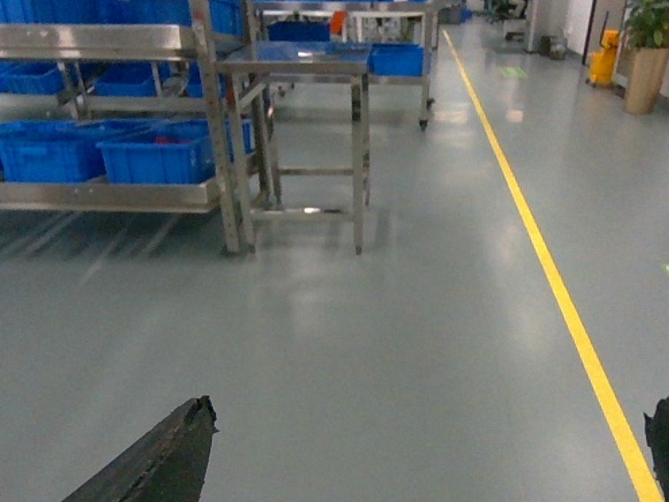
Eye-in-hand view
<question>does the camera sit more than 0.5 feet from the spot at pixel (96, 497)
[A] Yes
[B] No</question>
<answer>B</answer>
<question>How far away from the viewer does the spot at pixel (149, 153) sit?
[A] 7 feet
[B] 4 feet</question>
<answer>A</answer>
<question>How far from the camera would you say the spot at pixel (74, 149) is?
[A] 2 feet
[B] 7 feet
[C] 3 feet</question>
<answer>B</answer>
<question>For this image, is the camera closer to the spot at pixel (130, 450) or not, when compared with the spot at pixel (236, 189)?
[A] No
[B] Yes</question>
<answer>B</answer>
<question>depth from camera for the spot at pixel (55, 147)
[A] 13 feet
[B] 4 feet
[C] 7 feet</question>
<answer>C</answer>
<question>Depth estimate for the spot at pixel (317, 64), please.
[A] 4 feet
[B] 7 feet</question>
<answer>B</answer>
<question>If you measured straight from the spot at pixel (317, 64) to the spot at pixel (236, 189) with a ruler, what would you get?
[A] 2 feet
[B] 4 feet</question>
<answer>A</answer>
